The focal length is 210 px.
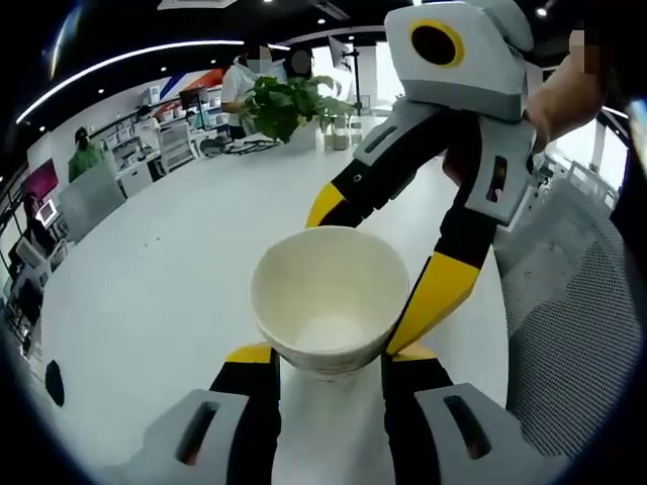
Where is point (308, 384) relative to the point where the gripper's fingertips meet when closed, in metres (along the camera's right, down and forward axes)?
(-0.015, 0.075, 0.033)

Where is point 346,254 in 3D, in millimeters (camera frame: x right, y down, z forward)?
(9, 7, 117)

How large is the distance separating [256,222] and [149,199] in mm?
569

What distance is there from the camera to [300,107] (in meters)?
0.573

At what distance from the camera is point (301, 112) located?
607 millimetres

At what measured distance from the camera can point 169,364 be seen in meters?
0.158

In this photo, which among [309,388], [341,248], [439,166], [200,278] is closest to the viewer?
[341,248]

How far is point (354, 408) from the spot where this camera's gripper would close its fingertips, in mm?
93

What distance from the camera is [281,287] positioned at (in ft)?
0.340

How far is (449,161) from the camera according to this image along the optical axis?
13.2cm

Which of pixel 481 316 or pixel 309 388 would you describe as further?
pixel 481 316

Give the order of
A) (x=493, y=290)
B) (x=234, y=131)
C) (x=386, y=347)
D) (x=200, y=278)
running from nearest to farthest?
(x=386, y=347), (x=493, y=290), (x=200, y=278), (x=234, y=131)

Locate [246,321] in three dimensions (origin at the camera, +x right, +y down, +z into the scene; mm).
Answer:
(-91, 88, 211)

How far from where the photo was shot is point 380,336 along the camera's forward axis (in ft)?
0.254

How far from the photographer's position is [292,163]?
61.9 centimetres

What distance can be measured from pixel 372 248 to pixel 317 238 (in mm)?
30

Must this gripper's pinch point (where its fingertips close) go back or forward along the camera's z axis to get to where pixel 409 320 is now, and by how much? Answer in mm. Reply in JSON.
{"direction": "back", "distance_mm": 44}

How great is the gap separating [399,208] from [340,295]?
29.7cm

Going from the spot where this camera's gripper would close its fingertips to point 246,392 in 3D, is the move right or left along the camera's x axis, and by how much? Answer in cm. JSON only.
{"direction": "left", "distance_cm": 2.9}

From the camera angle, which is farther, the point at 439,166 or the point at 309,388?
the point at 439,166

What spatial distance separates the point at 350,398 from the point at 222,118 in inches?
244.32

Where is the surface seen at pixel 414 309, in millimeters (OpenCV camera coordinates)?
(36, 28, 80)

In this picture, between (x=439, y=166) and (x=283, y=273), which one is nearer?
(x=283, y=273)

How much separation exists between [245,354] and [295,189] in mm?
407

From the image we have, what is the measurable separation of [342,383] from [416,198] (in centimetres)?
36.3

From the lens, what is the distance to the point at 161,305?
220 mm

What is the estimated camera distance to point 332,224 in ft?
0.429
